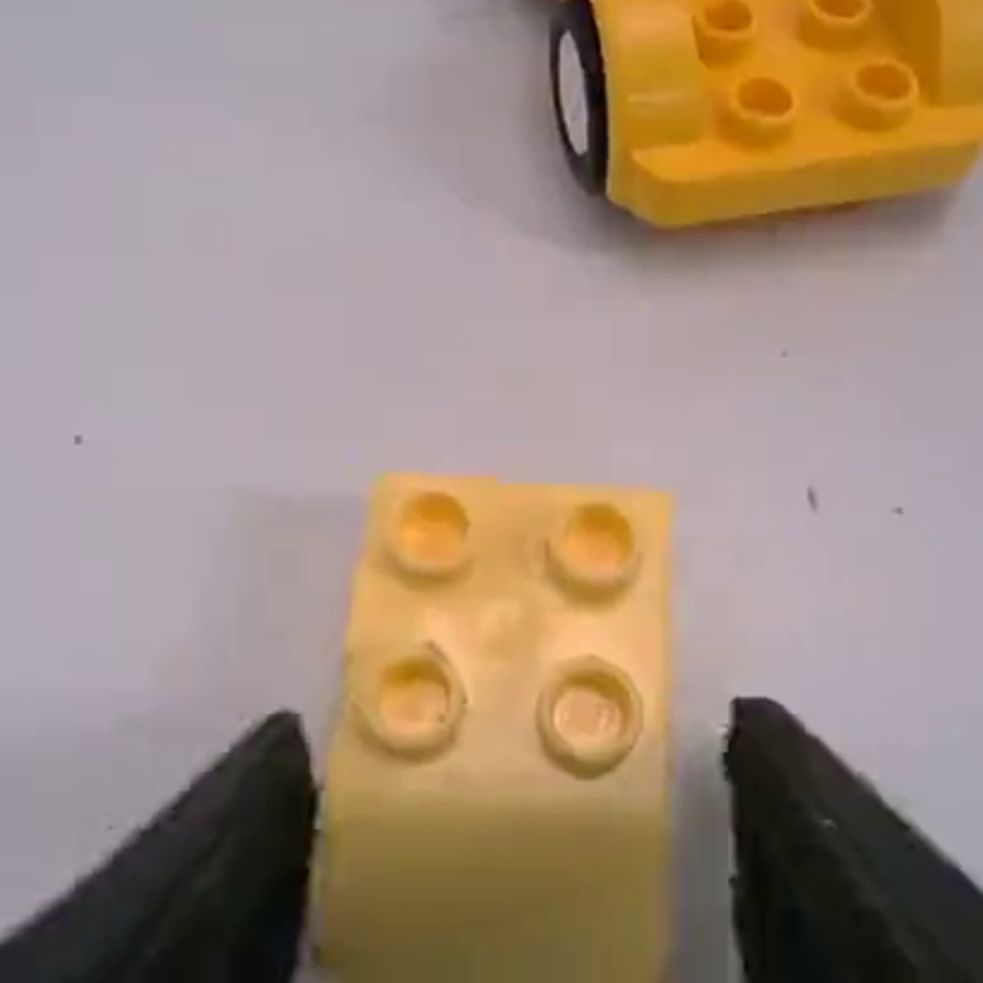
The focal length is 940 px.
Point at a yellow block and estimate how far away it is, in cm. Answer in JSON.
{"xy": [493, 801], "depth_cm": 8.1}
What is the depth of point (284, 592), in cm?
11.3
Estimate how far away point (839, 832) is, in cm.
6.6
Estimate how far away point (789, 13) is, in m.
0.132
